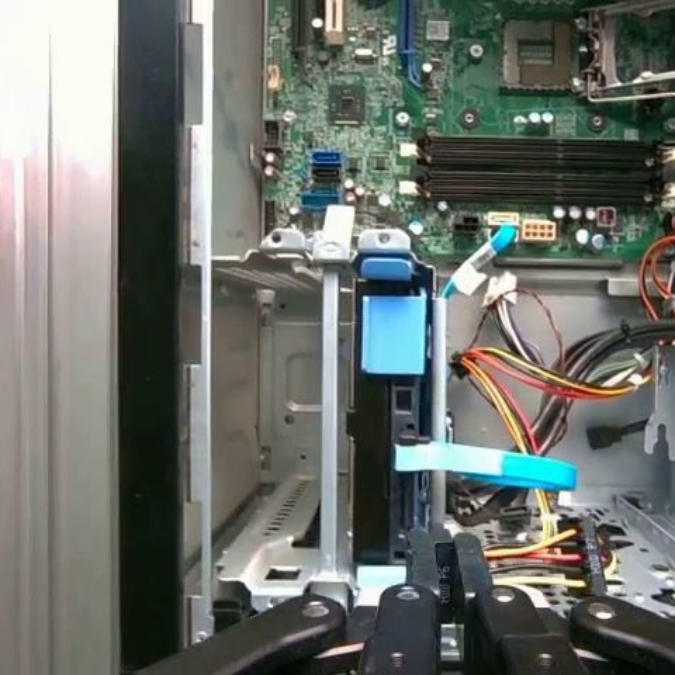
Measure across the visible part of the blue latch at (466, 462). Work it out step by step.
Actual size ≈ 6.3 cm
Edges: (396, 453), (576, 477)
Apparent size = √((576 − 396)² + (477 − 453)²) = 182 px
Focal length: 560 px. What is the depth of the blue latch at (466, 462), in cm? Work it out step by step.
Depth = focal length × actual size ÷ apparent size = 560 × 6.3 ÷ 182 = 19.4 cm
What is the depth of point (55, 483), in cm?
34.9
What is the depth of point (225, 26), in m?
0.27
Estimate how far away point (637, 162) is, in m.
0.32
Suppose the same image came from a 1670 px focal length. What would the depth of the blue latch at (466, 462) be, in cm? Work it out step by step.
Depth = focal length × actual size ÷ apparent size = 1670 × 6.3 ÷ 182 = 57.8 cm
